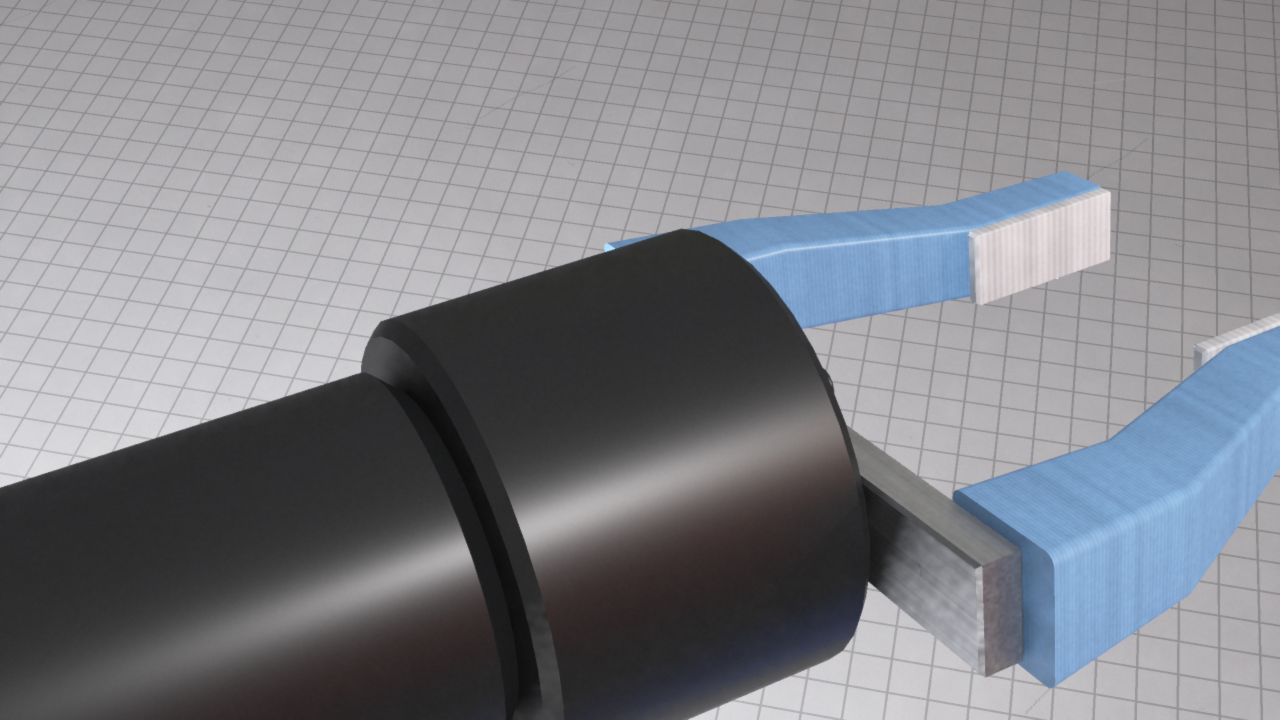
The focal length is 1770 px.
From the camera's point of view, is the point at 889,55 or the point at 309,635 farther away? the point at 889,55
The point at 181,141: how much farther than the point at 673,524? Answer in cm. 66.9 cm
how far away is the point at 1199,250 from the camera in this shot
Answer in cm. 80.1 cm
